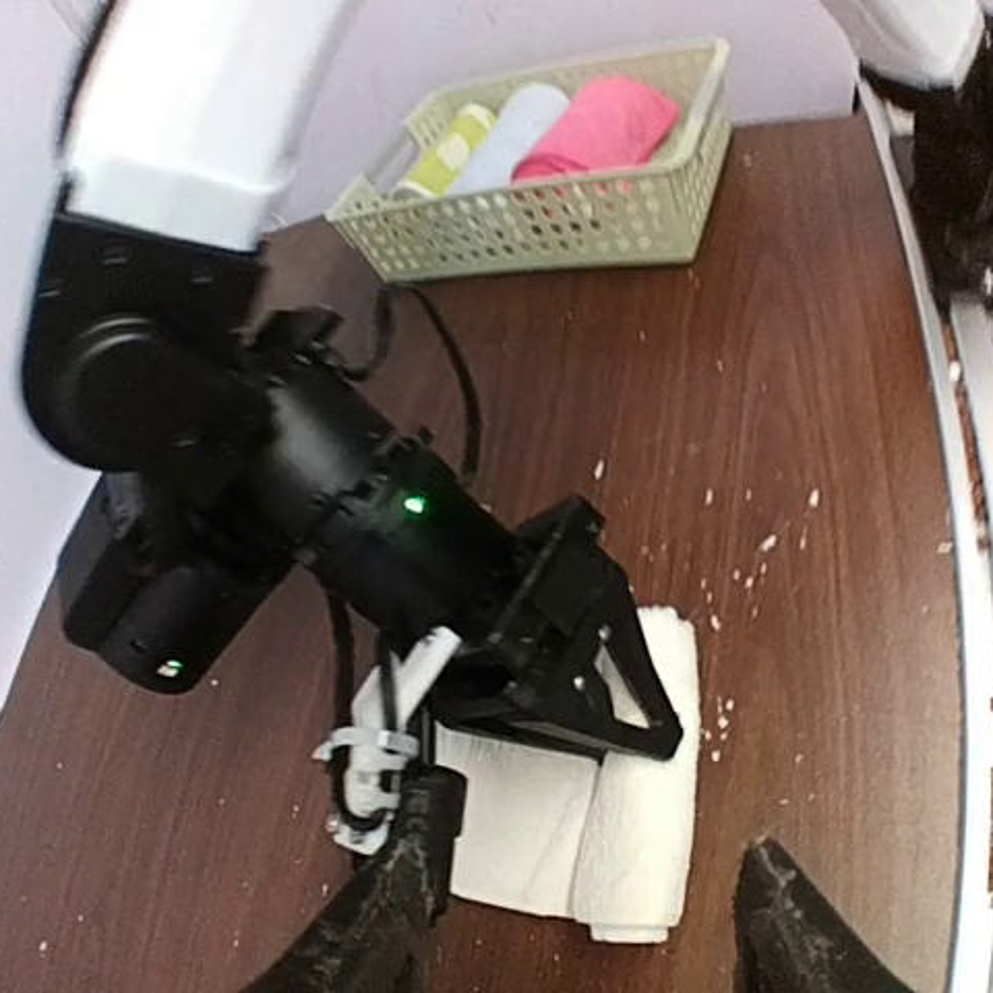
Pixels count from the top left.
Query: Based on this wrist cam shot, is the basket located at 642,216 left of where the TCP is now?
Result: No
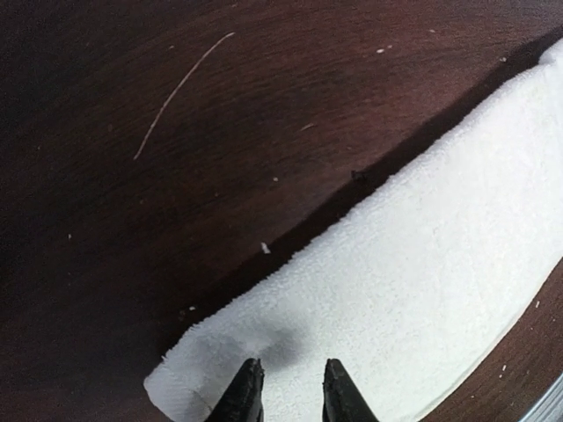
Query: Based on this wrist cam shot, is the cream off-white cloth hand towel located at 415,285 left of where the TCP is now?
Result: No
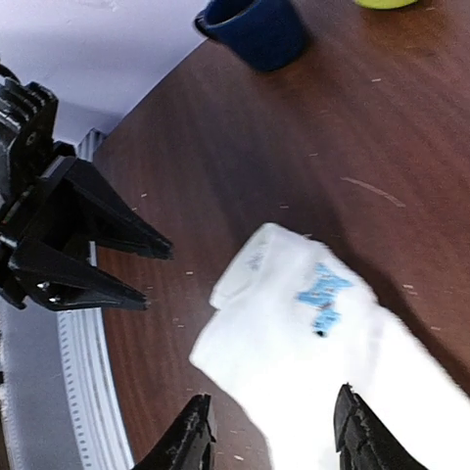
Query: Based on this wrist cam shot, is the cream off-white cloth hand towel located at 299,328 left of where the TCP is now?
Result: No
